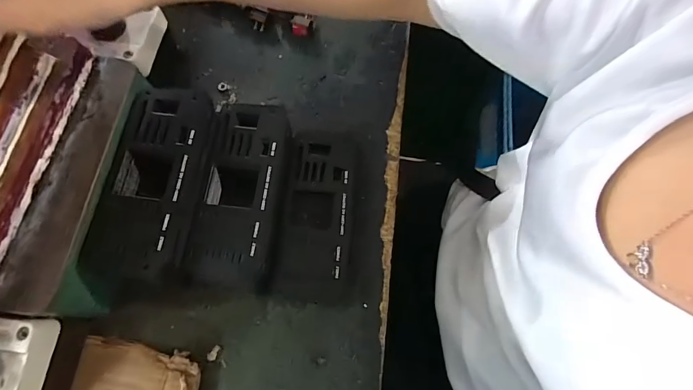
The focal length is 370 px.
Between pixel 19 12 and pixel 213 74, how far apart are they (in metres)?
0.186

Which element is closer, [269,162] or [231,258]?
[231,258]

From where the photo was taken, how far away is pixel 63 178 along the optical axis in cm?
26.0

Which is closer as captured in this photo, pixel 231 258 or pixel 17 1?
pixel 17 1

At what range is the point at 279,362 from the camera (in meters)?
0.284

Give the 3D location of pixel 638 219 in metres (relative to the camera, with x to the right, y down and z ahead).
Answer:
(0.166, 0.014, 0.210)

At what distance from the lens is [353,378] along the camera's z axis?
28.2 centimetres

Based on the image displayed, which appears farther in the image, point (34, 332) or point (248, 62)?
point (248, 62)

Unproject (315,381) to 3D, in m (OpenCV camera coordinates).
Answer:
(-0.023, 0.141, 0.281)

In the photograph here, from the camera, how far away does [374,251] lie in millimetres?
309

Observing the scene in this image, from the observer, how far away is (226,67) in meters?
0.366

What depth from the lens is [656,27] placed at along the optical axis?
0.197m

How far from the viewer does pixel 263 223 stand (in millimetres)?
281

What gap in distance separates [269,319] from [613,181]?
258 mm

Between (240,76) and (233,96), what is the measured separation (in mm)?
23

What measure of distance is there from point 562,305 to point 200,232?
0.813 feet

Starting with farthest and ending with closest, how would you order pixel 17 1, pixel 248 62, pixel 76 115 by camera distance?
pixel 248 62 > pixel 76 115 > pixel 17 1

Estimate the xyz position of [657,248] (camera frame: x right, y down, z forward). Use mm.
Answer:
(167, 29, 199)

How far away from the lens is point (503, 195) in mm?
403

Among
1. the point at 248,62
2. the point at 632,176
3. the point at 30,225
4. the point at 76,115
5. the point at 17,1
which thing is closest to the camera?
the point at 17,1

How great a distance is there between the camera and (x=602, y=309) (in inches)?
8.54

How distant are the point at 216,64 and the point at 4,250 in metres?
0.228

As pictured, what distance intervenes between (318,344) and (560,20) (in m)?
0.284
